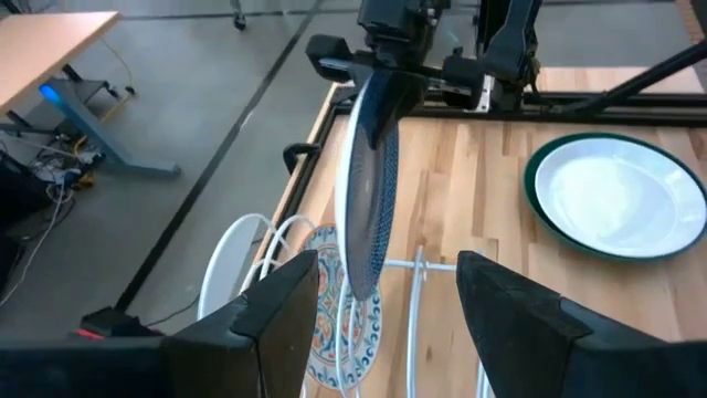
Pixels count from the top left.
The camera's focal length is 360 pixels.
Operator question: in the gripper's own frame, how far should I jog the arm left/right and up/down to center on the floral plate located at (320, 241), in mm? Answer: left: 56 millimetres / down: 142 millimetres
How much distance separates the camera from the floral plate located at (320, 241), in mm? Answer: 443 millimetres
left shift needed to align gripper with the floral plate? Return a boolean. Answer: true
